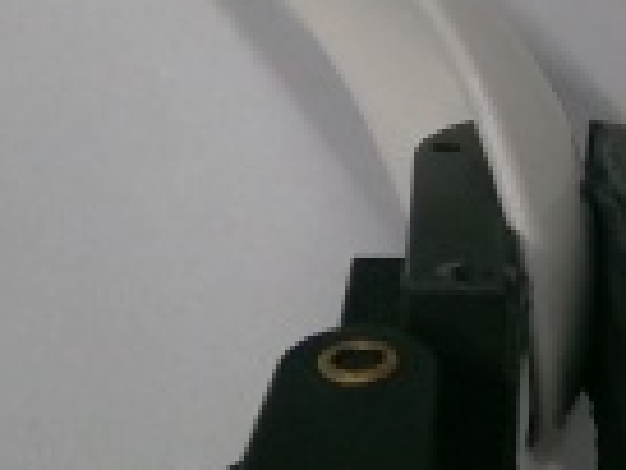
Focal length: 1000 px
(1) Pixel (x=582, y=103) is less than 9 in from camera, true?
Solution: yep
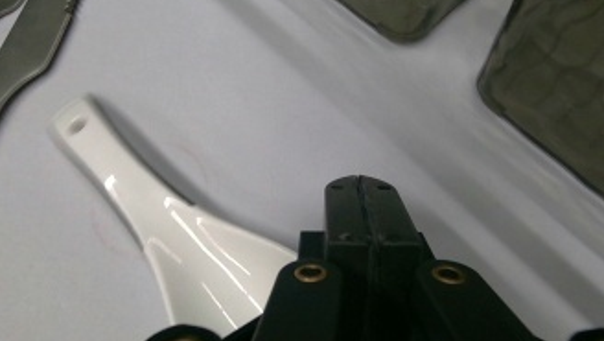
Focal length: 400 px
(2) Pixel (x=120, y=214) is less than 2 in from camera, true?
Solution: nope
